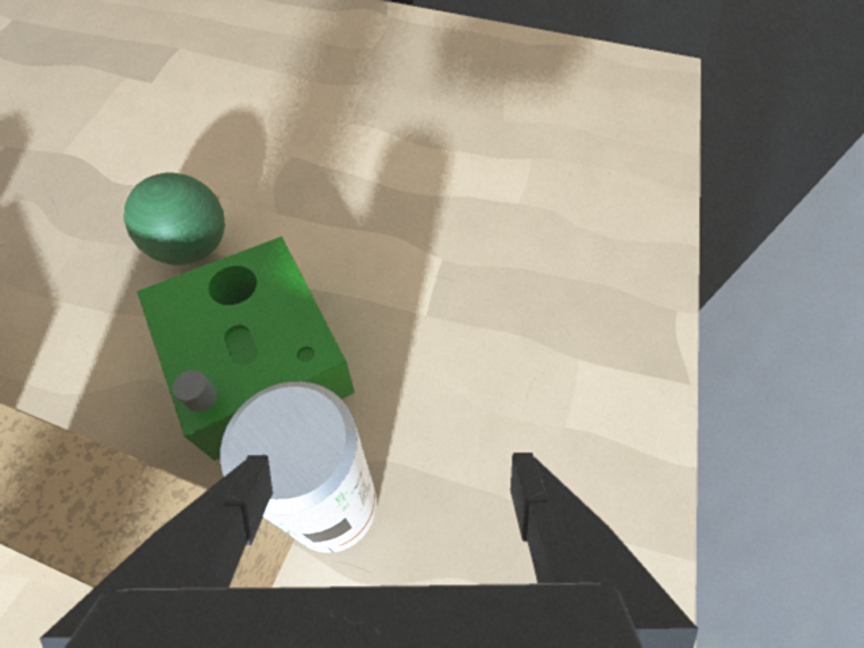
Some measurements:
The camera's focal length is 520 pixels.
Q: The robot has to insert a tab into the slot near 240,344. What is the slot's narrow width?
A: 16 mm
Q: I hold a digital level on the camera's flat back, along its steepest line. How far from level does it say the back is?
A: 30°
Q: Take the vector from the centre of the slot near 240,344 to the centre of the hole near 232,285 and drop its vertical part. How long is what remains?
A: 45 mm
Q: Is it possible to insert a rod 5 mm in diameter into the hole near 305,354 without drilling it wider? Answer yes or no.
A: Yes
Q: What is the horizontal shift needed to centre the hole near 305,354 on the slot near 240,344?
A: 40 mm
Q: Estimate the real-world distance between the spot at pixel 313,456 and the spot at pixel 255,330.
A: 145 mm
